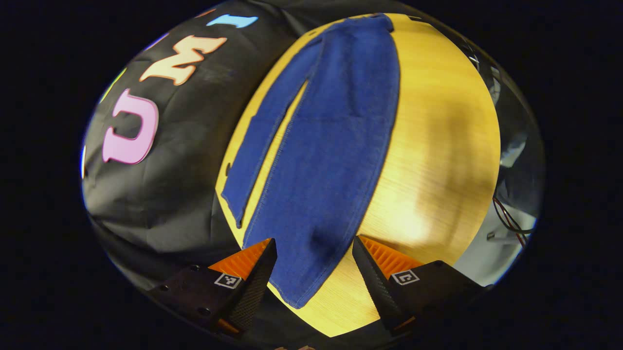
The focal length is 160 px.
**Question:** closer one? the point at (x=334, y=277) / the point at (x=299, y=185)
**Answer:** It's the point at (x=334, y=277).

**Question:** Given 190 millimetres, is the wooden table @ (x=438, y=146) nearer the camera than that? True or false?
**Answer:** true

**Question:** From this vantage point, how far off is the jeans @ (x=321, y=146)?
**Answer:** The camera is 208 millimetres from the jeans @ (x=321, y=146).

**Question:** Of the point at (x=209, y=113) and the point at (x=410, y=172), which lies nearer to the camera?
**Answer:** The closer one is the point at (x=410, y=172).

